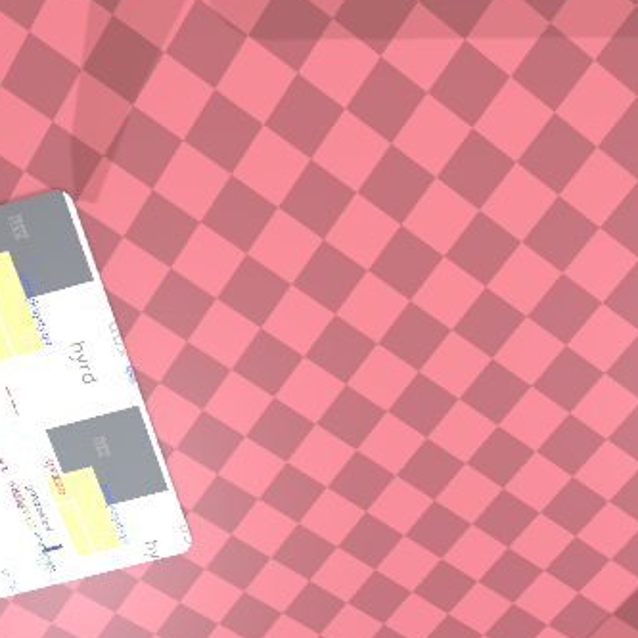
For alignment with the card, the direction of travel is left.
The spot at <585, 146> is located 10.9 cm from the end effector's fingertips.
Seen from the hand camera, aiming at the spot at <154, 69> calls for a shift up.
In the pointing direction, the distance still to close between the jaws and the card is 6.9 cm.
Only counting the approach direction, the spot at <154, 69> is forward of the fingertip plane by 7.3 cm.
Compared with the jaws, the spot at <154, 69> is off to the left.
